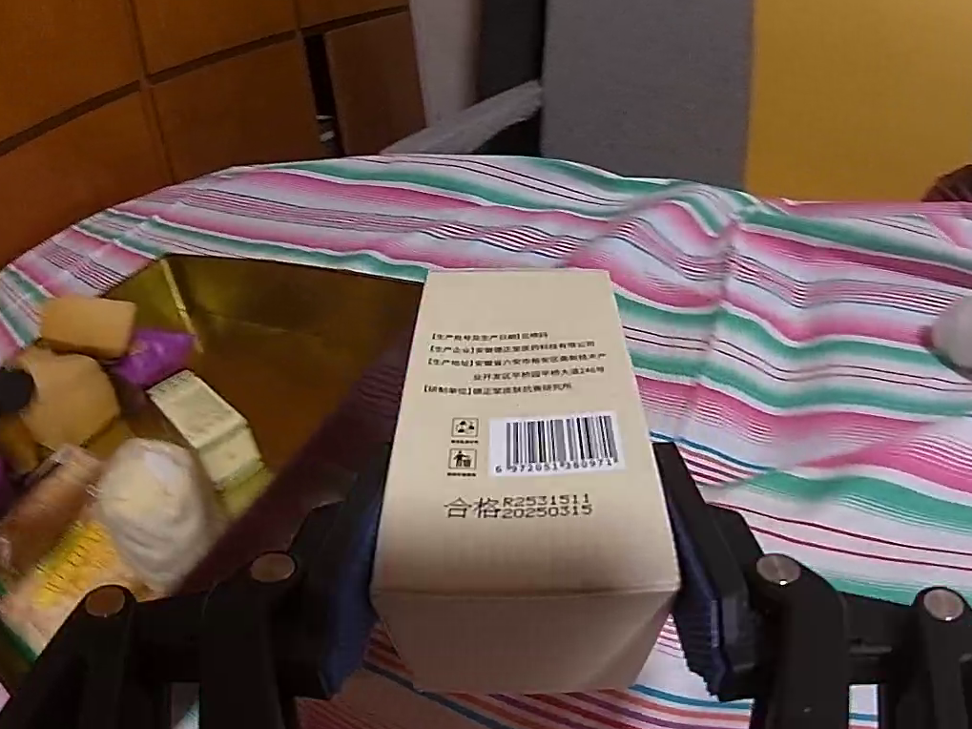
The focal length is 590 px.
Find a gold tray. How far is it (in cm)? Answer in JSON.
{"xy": [288, 337], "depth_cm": 37.3}
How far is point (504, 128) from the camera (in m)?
0.927
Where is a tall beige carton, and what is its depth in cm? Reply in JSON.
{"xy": [527, 569], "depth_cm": 8.4}
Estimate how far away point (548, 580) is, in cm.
8.3
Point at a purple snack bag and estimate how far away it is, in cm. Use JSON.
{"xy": [155, 354], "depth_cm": 31.9}
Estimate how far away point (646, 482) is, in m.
0.098
